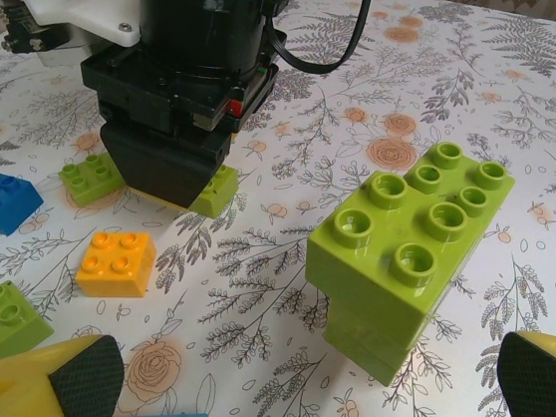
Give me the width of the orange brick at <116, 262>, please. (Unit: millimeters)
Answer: 38mm
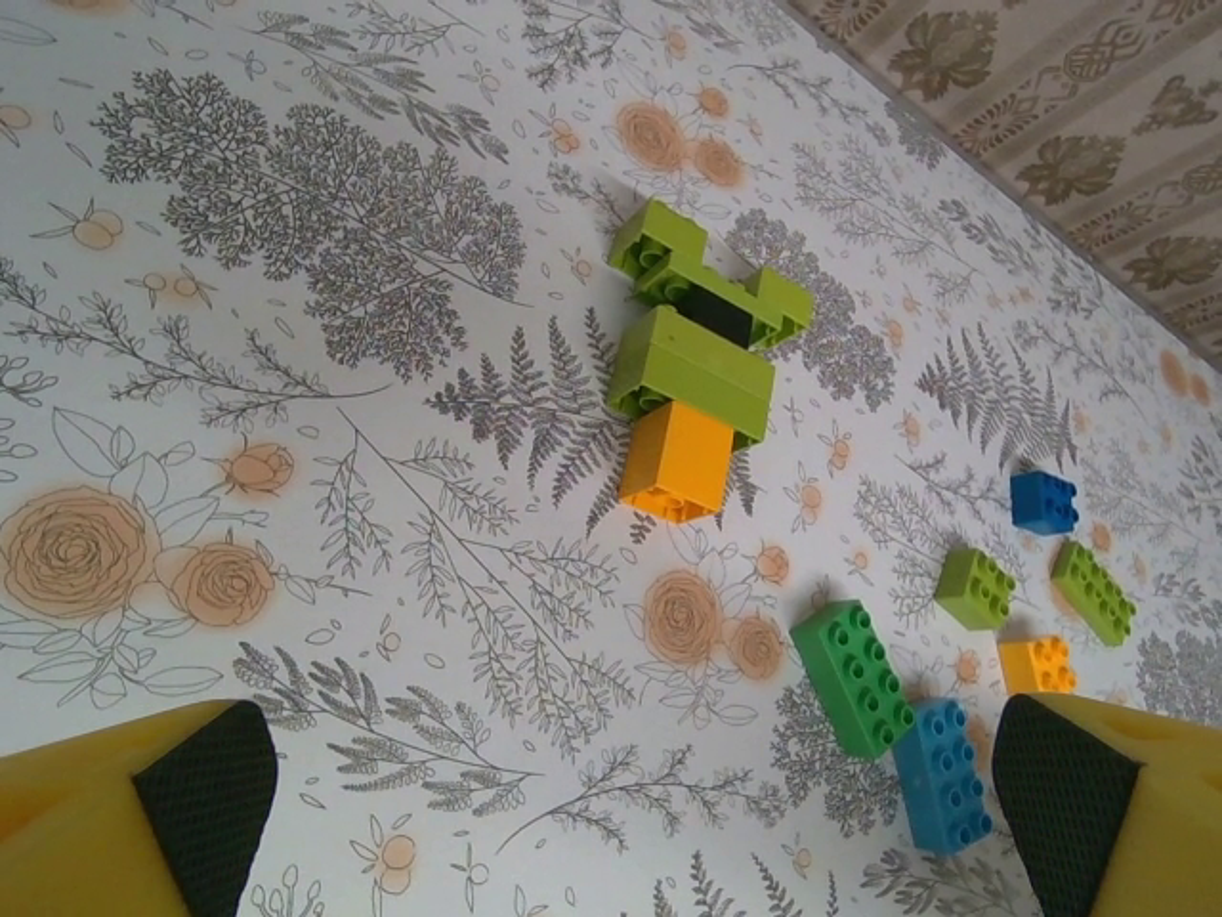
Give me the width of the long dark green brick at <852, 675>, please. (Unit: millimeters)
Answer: 35mm
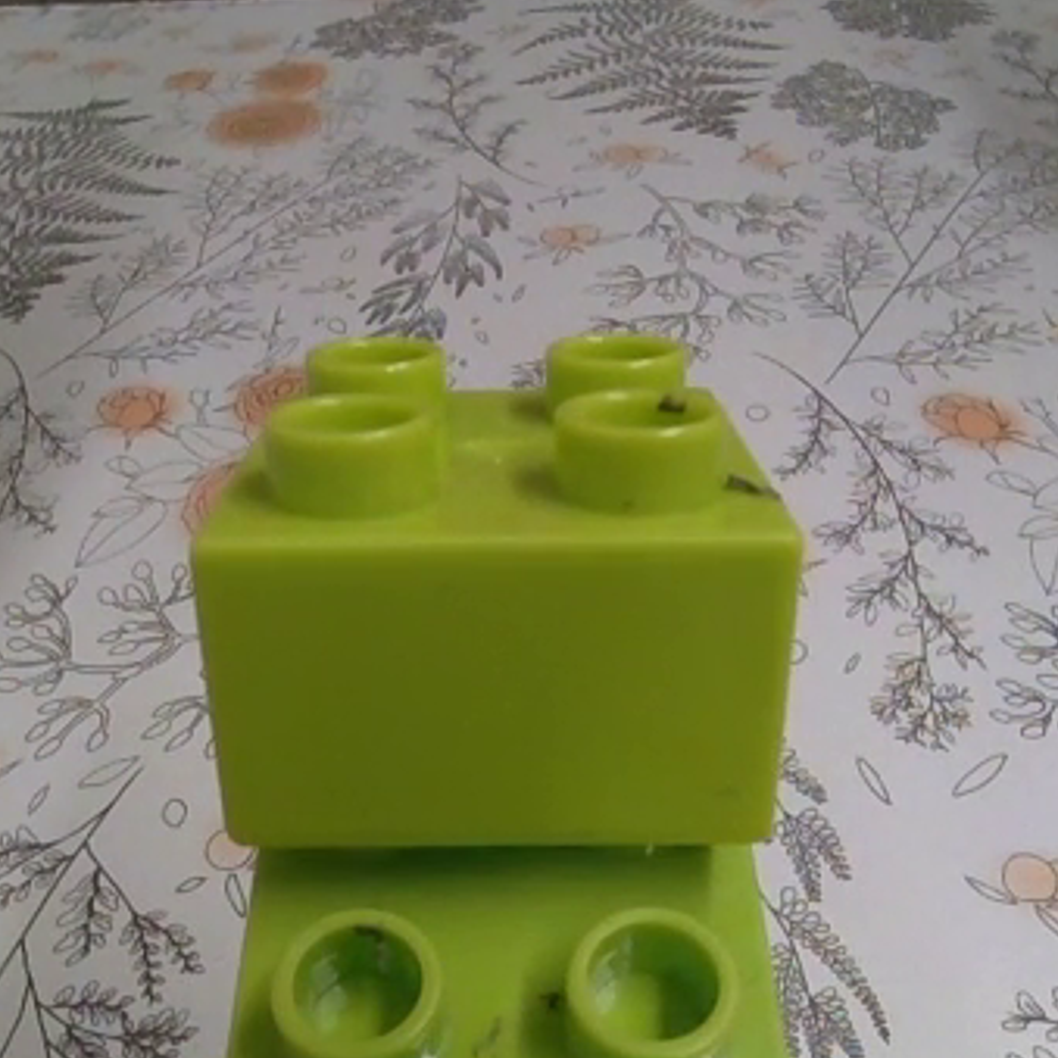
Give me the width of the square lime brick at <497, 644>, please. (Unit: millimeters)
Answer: 31mm
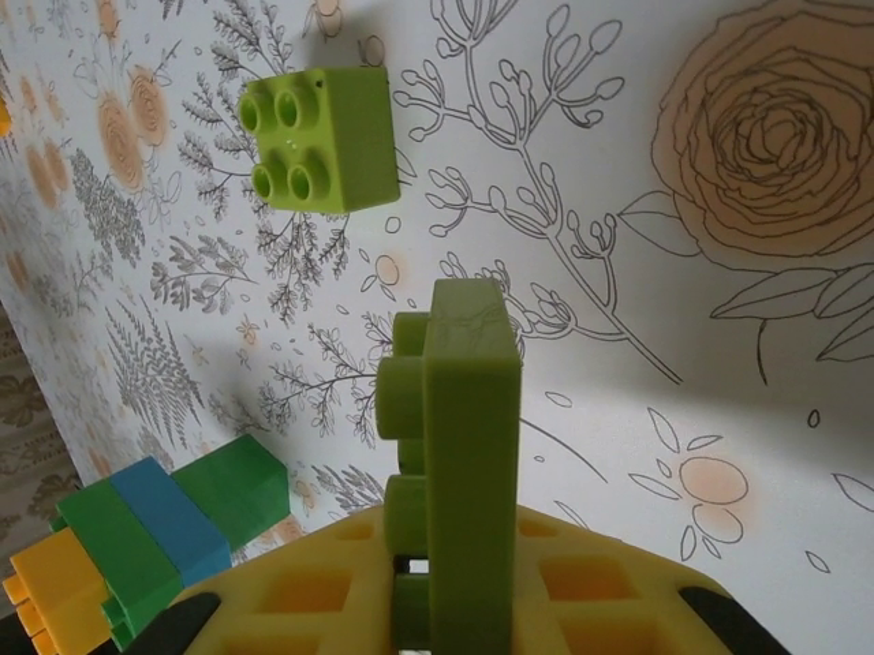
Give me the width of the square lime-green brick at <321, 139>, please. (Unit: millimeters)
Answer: 35mm
